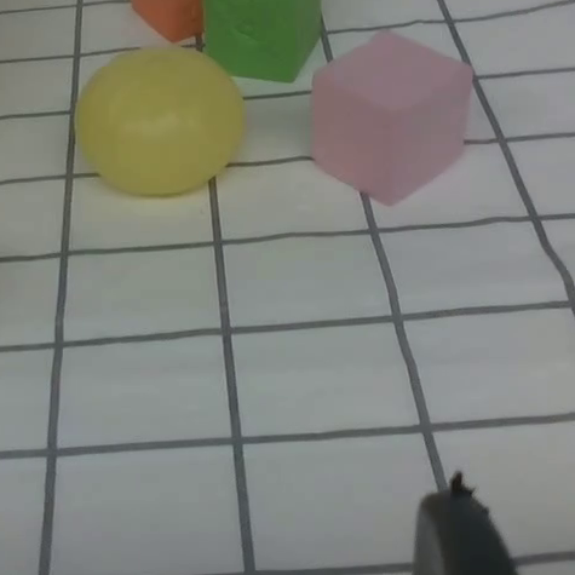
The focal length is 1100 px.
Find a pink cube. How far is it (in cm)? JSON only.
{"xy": [392, 91], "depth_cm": 33.6}
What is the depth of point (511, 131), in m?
0.371
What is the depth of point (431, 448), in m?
0.279
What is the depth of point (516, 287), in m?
0.317
